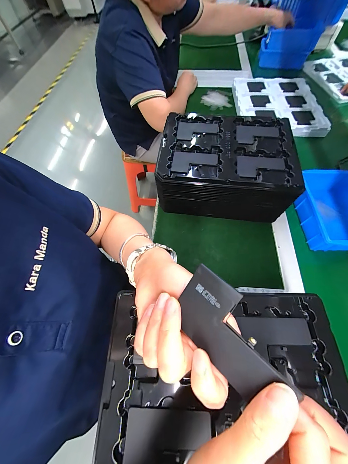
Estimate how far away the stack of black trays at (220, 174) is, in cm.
44.8
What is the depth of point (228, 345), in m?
0.131
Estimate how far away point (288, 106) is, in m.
0.654
